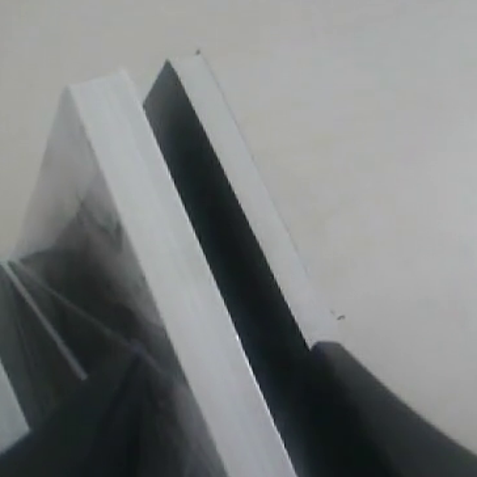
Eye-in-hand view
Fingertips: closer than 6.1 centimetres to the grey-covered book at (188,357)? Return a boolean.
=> True
